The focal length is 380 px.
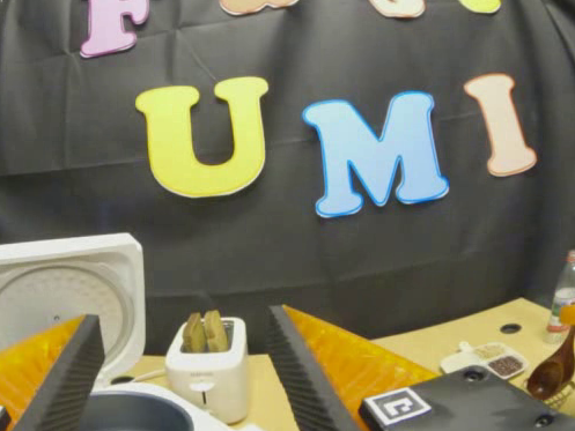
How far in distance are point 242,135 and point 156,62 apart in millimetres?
355

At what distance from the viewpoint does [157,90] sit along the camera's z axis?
897 mm

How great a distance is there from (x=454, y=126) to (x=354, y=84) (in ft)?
1.03

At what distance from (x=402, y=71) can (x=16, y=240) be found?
1.25 m

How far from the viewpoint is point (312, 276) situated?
93.3 centimetres

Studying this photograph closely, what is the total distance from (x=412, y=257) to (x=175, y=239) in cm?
62.0

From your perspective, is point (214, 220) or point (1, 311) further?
point (214, 220)

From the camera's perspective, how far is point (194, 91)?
0.90 meters

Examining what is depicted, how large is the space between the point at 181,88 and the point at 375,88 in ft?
1.74

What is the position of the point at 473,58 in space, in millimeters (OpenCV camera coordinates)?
(608, -480, 929)

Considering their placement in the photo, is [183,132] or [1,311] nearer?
[1,311]

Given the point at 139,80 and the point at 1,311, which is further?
the point at 139,80

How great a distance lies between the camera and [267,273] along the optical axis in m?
0.93

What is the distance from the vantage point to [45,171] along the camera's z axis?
0.89 metres

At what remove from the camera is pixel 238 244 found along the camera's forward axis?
0.92 meters

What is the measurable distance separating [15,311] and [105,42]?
94.6 centimetres

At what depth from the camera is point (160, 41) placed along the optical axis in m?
0.91

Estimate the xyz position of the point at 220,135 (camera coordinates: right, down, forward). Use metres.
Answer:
(-0.169, -0.233, 0.920)

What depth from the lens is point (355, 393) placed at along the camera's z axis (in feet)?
0.32

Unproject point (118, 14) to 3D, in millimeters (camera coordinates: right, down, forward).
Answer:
(-490, -709, 894)

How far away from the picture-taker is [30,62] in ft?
2.91
